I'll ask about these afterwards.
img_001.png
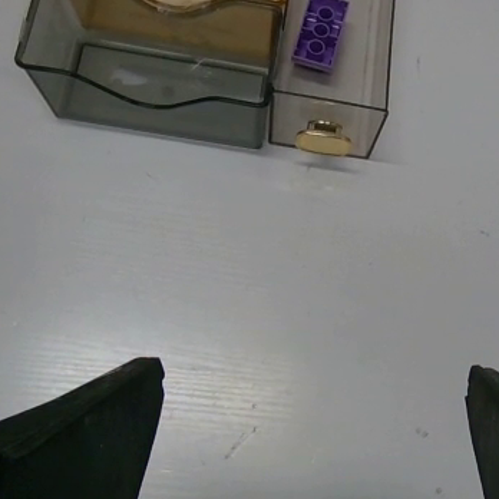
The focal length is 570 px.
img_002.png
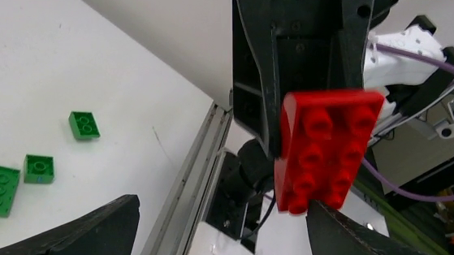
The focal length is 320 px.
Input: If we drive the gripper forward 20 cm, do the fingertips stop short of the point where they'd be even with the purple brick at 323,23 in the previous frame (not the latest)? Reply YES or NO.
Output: YES
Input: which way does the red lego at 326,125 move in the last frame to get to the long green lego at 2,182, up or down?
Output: down
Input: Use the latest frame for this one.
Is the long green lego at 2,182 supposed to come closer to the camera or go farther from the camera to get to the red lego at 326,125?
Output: closer
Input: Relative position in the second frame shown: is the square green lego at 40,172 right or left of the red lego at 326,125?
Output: left
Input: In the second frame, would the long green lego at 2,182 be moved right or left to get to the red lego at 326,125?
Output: right
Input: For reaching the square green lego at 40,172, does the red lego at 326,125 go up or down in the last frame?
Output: down
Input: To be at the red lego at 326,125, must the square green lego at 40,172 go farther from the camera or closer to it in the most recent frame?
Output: closer
